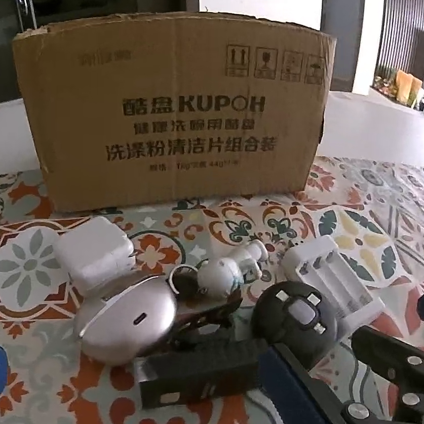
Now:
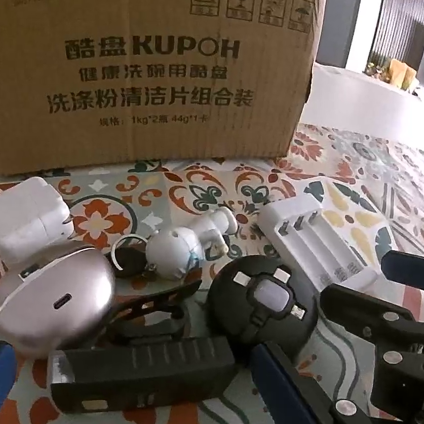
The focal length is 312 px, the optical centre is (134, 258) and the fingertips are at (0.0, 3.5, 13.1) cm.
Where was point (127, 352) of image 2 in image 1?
[195, 355]
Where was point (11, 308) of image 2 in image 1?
[96, 326]
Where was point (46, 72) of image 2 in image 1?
[105, 125]
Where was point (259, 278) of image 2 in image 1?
[295, 298]
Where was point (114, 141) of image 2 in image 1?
[160, 183]
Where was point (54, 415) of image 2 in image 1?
[131, 411]
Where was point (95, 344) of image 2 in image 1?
[163, 351]
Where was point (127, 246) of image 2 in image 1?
[180, 274]
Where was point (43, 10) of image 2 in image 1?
[105, 71]
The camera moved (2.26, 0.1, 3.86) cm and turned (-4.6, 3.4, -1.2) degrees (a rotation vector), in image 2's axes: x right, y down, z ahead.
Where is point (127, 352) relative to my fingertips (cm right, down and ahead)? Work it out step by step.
Same point in image 1: (195, 355)
Lens distortion: too large to triangulate
Depth by eye ≈ 11.4 cm
Right of the camera ≈ -0.2 cm
Down from the camera ≈ 3.6 cm
Offset = (right, down, depth) - fingertips = (-0.2, 3.6, 11.4) - (0.0, 3.5, 13.1) = (-0.2, 0.1, -1.7) cm
Between the fingers? yes
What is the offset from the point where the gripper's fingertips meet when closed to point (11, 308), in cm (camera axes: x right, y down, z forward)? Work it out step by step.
Same point in image 1: (96, 326)
Lens distortion: too large to triangulate
Depth by eye ≈ 12.5 cm
Right of the camera ≈ -5.2 cm
Down from the camera ≈ 2.1 cm
Offset = (right, down, depth) - fingertips = (-5.2, 2.1, 12.5) - (0.0, 3.5, 13.1) = (-5.2, -1.4, -0.6) cm
Between the fingers? no
